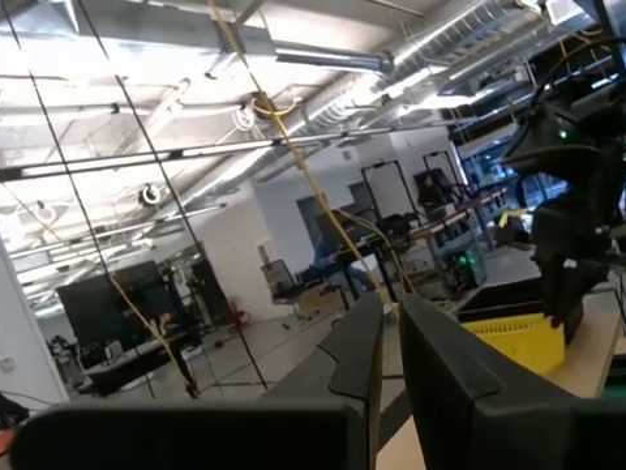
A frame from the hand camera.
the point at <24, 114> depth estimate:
11.4 ft
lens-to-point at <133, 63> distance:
9.8 ft
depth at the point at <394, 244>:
15.8 ft
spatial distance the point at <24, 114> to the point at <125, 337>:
6.7 ft
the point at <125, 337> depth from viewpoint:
9.1 ft
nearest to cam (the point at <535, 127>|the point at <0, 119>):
the point at <535, 127>
